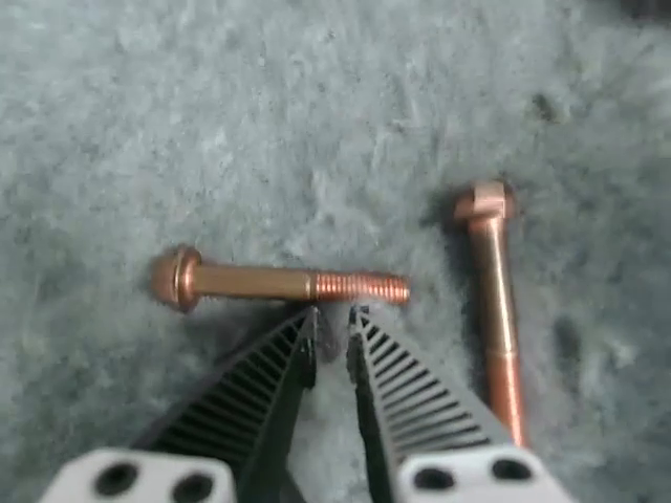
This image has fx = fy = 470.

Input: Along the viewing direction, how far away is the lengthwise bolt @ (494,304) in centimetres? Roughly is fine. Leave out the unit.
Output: 13
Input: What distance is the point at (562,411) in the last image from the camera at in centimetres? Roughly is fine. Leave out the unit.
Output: 13
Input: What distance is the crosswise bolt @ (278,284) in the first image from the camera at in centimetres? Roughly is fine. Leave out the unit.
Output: 14
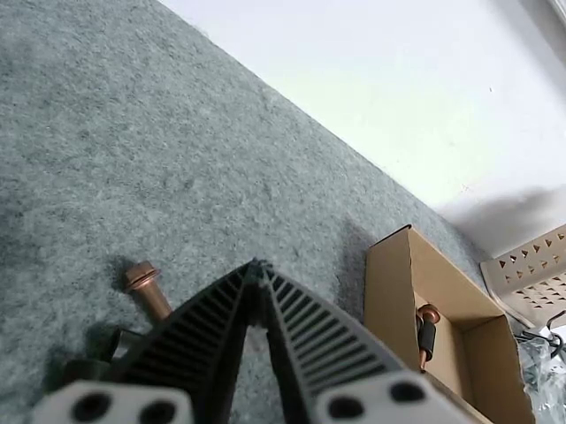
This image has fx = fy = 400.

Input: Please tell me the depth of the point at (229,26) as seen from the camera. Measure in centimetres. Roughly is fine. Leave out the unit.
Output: 39
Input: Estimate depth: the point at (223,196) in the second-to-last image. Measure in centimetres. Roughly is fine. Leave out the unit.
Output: 15
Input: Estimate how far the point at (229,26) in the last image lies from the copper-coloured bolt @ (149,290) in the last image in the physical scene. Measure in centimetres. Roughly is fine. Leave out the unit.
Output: 29
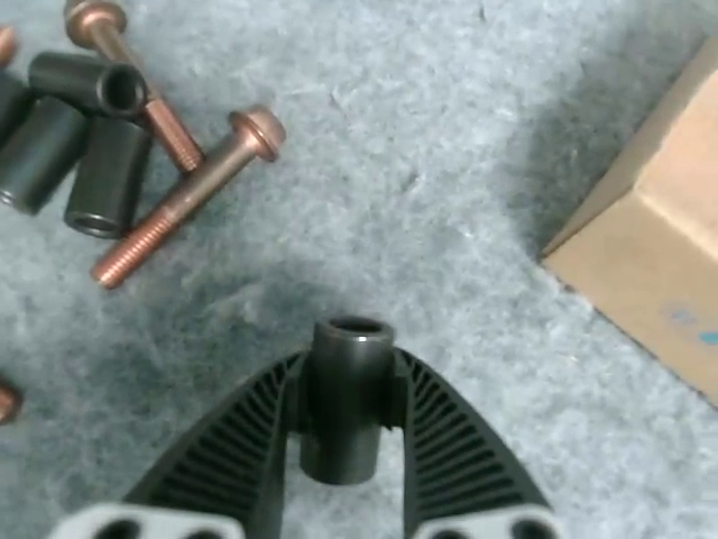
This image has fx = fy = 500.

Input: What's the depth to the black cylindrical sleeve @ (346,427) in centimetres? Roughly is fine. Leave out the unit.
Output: 12
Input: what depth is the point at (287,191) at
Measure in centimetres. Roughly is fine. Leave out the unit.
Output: 17
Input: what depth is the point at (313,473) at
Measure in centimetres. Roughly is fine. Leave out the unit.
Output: 12
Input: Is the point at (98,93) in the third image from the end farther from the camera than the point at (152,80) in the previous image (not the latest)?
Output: no
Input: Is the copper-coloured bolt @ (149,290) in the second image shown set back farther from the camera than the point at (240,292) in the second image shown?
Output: yes
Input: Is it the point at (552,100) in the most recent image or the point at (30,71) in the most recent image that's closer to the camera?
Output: point at (30,71) in the most recent image
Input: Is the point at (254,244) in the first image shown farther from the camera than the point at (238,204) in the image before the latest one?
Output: no
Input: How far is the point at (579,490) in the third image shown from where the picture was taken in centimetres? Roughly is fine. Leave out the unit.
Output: 15
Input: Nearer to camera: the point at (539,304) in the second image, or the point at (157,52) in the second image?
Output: point at (157,52) in the second image
